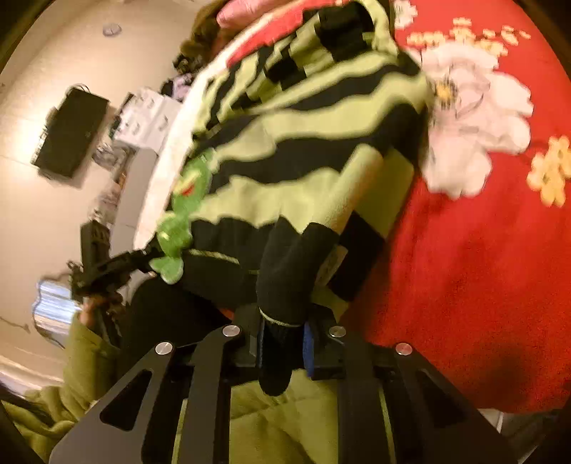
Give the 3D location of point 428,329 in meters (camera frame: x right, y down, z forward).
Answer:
(0.072, 0.047, 0.083)

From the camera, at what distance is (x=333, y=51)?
6.91 inches

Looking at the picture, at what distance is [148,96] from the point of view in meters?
1.31

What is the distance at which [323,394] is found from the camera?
13.2 centimetres

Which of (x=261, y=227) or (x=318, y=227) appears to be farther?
(x=261, y=227)

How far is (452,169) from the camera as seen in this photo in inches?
3.48

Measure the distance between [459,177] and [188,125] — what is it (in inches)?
28.35

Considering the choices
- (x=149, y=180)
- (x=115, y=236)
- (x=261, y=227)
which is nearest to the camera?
(x=261, y=227)

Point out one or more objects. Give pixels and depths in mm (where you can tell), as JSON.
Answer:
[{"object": "red floral blanket", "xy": [481, 268]}, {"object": "black TV", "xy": [71, 131]}, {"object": "sweater", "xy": [321, 150], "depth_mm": 147}]

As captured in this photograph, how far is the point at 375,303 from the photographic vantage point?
0.358ft

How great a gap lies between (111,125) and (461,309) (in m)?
2.20

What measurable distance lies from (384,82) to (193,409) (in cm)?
20.9

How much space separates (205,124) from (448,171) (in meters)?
0.40

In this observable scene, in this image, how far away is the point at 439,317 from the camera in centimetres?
8.1

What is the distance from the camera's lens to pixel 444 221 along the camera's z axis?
0.296 feet

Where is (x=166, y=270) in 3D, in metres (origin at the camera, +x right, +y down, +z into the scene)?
(-0.162, 0.050, 0.270)

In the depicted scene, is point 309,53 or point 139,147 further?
point 139,147

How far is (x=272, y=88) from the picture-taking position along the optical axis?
0.816 ft
